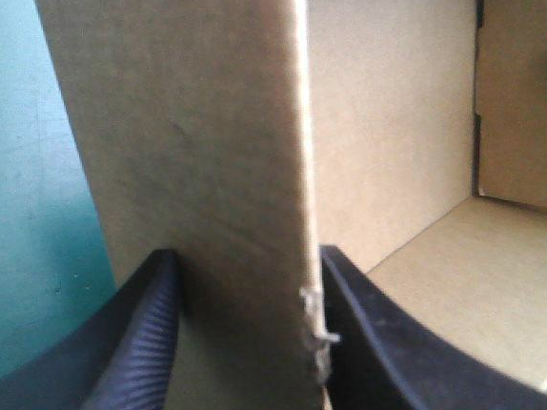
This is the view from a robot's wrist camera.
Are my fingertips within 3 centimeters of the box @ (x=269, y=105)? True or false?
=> false
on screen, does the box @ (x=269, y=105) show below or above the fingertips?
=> above
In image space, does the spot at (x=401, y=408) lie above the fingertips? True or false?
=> false
